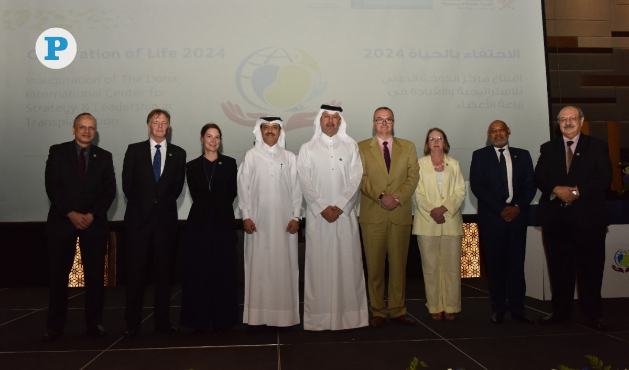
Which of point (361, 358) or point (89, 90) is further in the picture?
point (89, 90)

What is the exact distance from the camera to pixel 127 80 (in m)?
4.91

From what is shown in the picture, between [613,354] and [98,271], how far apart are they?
133 inches

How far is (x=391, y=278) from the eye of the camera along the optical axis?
3545 mm

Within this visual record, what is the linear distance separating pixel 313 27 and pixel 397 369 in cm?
378

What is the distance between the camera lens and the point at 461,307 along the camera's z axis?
414 cm

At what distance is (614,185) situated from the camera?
5.74 m

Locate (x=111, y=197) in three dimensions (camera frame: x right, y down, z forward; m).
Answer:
(-1.52, 0.10, 3.43)

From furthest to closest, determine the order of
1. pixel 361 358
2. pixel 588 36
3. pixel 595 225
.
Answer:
pixel 588 36, pixel 595 225, pixel 361 358

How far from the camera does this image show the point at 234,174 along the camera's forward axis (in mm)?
3535

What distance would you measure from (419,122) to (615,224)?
7.14 ft

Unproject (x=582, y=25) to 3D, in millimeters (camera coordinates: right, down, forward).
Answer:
(3401, -2029, 5812)

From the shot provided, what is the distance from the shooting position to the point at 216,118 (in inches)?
195

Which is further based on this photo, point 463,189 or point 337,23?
point 337,23

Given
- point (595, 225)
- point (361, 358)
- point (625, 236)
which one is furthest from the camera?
point (625, 236)

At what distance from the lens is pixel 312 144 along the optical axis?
11.7 ft

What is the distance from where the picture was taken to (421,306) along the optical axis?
167 inches

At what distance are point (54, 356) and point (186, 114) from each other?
9.23 ft

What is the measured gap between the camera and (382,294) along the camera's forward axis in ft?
11.6

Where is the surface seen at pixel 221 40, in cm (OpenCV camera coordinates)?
(-101, -158, 499)

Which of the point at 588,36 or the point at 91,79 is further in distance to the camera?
the point at 588,36

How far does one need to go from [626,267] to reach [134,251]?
447cm

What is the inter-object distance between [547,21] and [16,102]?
249 inches
